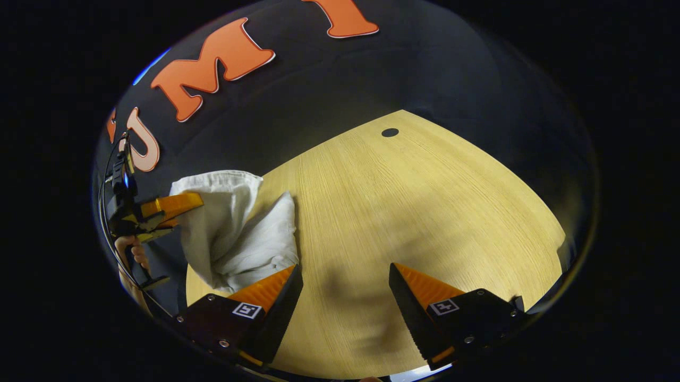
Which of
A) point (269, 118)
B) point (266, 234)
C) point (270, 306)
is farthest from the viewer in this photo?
point (269, 118)

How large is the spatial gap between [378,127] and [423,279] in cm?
53.6

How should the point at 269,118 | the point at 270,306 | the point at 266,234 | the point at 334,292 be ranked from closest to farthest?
1. the point at 270,306
2. the point at 334,292
3. the point at 266,234
4. the point at 269,118

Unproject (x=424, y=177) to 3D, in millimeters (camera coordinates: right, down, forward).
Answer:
(171, -41, 316)

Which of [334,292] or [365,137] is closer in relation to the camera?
[334,292]

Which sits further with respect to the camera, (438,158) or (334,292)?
(438,158)

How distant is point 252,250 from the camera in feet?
1.018

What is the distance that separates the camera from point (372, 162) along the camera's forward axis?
416mm

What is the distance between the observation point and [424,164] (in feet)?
1.113

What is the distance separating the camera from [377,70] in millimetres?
396

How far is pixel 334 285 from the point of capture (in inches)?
9.70

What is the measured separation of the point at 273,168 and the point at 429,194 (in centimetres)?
57.3

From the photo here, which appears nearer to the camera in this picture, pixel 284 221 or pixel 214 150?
pixel 284 221

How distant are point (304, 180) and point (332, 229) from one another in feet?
0.747

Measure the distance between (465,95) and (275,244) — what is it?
0.788m

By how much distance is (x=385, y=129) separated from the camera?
0.495m

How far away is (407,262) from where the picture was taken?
8.90 inches

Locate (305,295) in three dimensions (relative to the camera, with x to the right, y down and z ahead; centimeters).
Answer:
(-6.3, 20.5, 25.0)

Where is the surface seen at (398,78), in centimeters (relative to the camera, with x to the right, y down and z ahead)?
(19.8, -45.5, 42.8)

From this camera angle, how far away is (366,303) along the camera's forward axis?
0.205 m

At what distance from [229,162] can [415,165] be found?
24.98 inches

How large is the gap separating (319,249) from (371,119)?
1.738 feet

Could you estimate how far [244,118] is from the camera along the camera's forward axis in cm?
42.9
